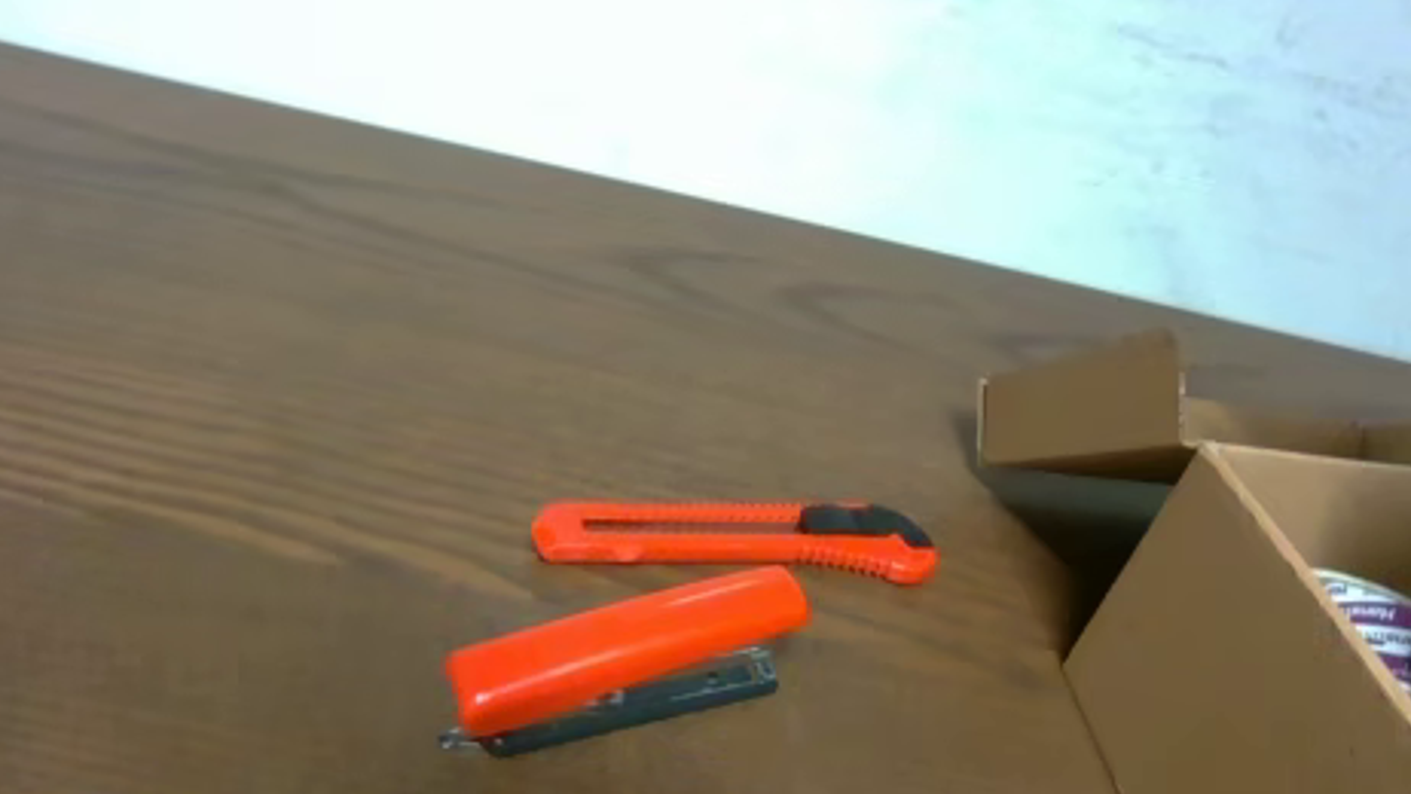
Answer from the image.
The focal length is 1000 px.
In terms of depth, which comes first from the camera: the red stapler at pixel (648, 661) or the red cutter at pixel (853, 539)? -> The red stapler, by the look of it.
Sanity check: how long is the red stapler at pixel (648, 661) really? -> Best guess, 9.9 centimeters.
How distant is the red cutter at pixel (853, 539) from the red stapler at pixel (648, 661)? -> Somewhere around 11.6 centimeters.
